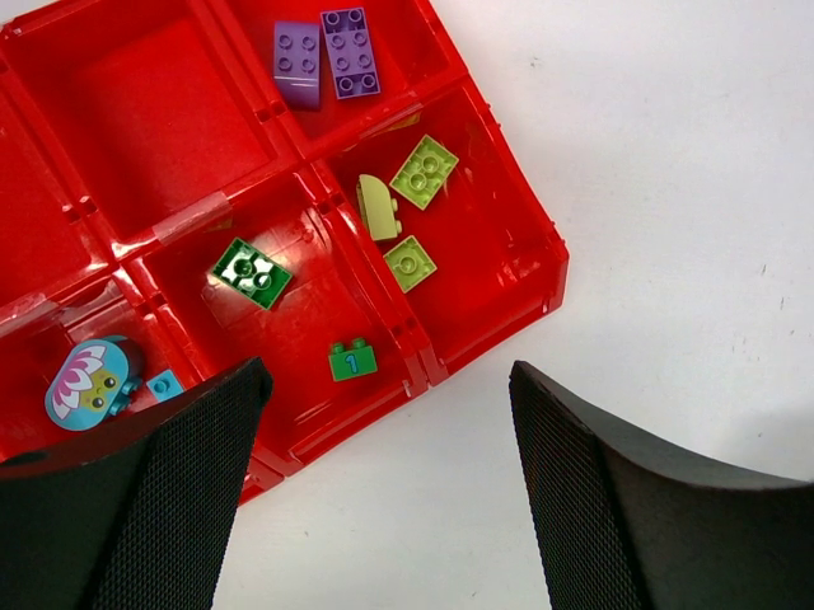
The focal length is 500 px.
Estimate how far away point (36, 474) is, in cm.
6.4
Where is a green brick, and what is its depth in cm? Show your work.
Pixel: (244, 267)
Edges: (224, 255), (280, 293)
Apparent size = √((280 - 224)² + (293 - 255)²) = 68 px
Real size ≈ 4.6 cm
Distance from the camera = focal length × real size / apparent size = 500 × 4.6 / 68 = 33.8 cm
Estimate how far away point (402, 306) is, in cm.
30.9
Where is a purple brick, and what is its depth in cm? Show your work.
Pixel: (354, 73)
Edges: (330, 57), (372, 48)
Apparent size = √((372 - 330)² + (57 - 48)²) = 43 px
Real size ≈ 3.1 cm
Distance from the camera = focal length × real size / apparent size = 500 × 3.1 / 43 = 36.0 cm
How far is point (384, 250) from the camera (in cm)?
37.4
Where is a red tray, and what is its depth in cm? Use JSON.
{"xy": [154, 146], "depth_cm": 35.4}
